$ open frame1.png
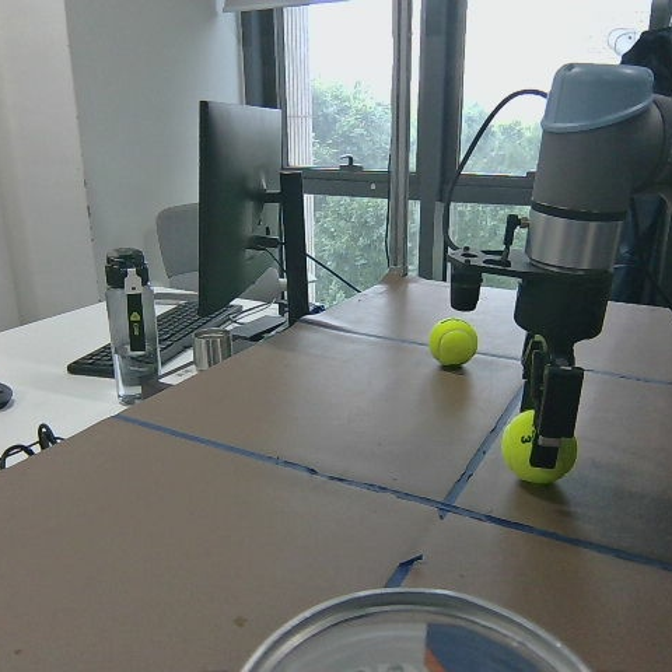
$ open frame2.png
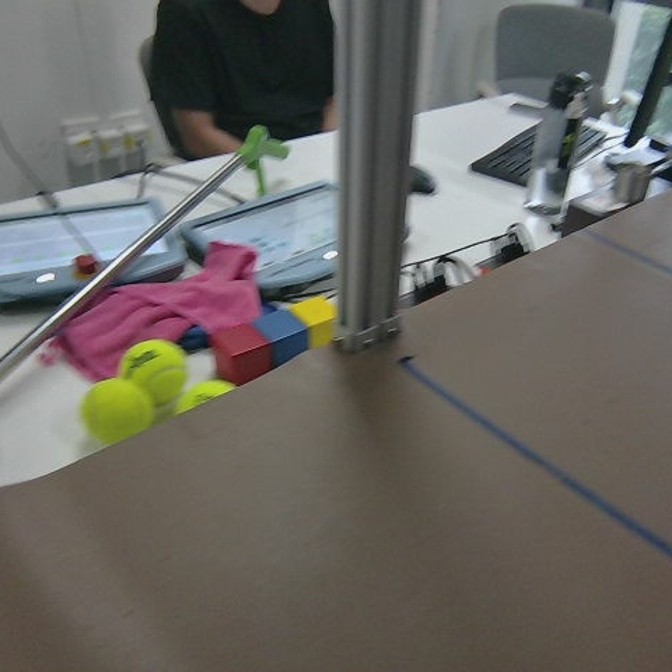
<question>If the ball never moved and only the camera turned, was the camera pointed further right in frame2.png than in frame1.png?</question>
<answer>yes</answer>
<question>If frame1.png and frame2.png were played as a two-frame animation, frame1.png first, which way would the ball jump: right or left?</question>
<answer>left</answer>
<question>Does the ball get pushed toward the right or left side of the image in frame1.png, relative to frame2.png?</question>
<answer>right</answer>
